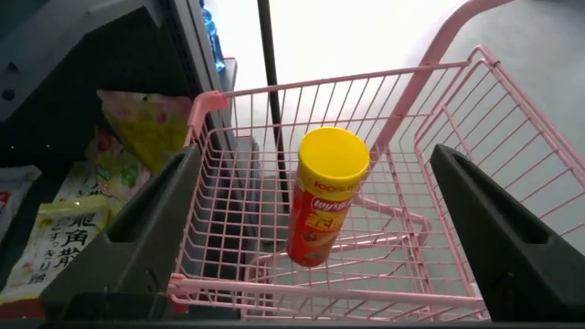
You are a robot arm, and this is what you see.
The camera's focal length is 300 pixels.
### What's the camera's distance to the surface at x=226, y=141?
23.9 in

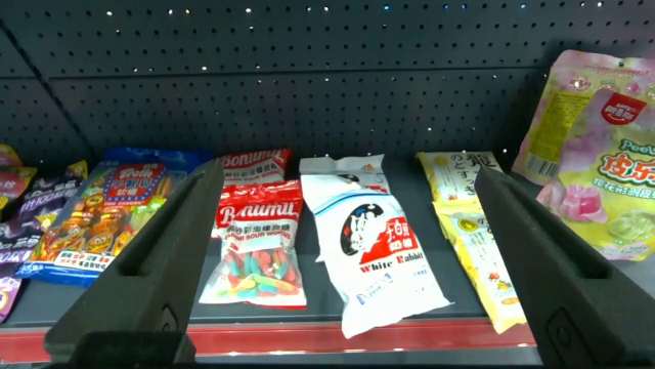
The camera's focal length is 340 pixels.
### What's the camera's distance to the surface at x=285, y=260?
16.9 in

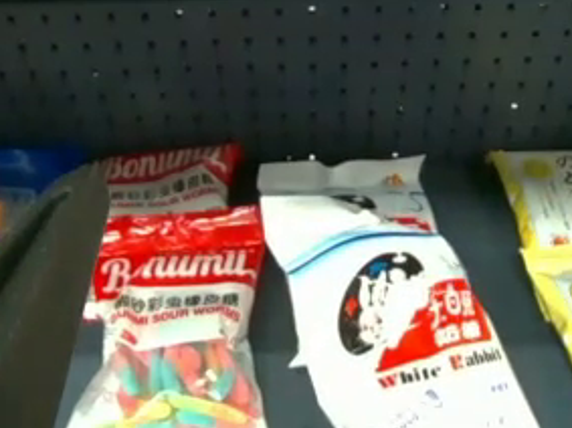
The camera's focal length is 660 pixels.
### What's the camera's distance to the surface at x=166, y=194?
21.1 in

